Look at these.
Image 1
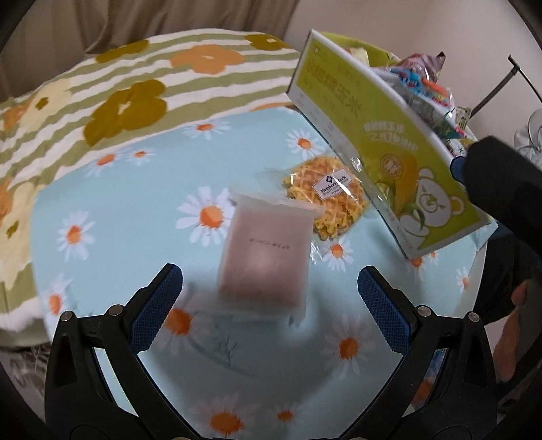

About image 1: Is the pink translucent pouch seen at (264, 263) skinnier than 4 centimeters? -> No
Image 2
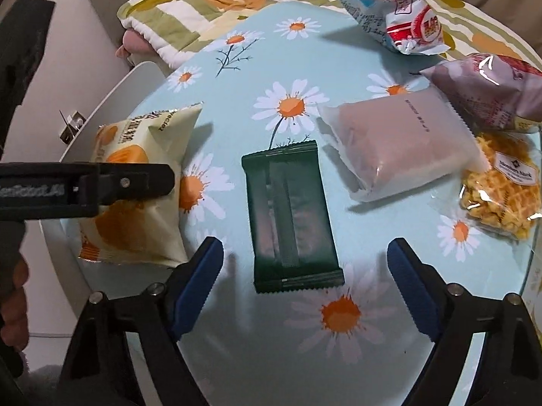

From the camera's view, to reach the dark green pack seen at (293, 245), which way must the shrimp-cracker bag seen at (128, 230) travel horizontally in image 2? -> right
